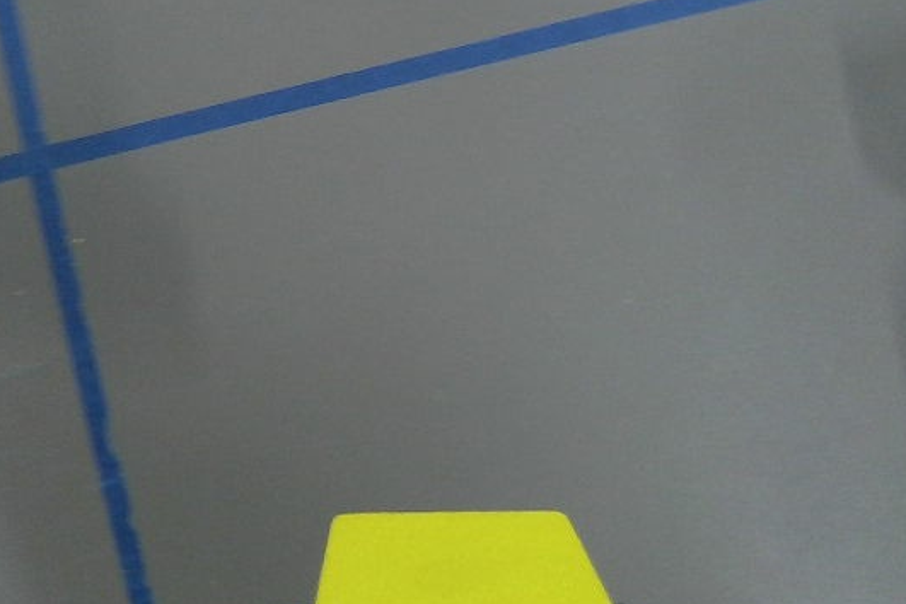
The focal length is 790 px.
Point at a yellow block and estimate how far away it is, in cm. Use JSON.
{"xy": [505, 580], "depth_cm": 13.4}
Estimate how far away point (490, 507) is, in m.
0.338
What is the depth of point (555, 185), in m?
0.333
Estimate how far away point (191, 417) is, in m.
0.330
